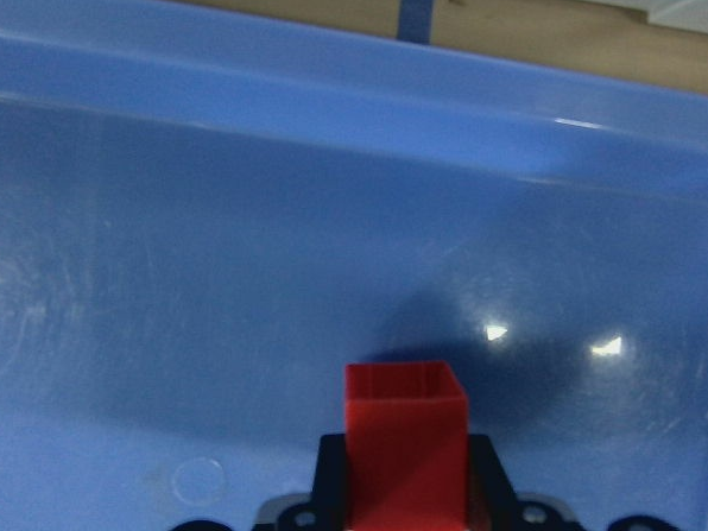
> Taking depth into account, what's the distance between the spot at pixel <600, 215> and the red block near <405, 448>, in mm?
approx. 96 mm
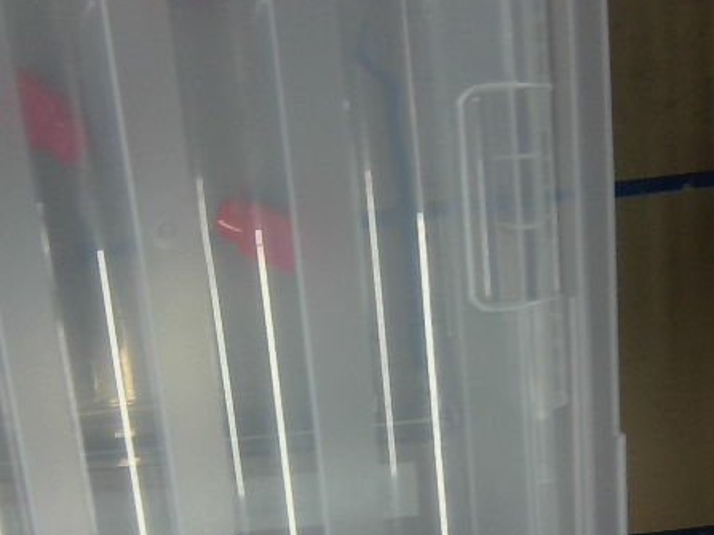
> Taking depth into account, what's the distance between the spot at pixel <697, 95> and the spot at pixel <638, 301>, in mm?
approx. 132 mm
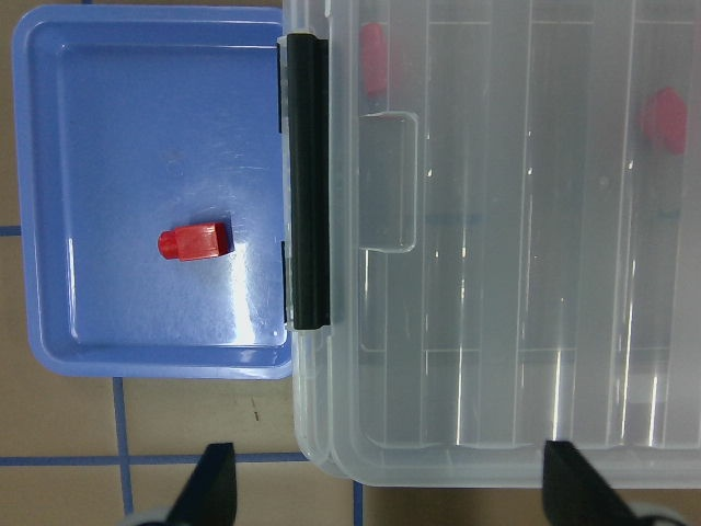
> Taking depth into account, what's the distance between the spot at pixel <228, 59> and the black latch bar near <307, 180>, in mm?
approx. 227 mm
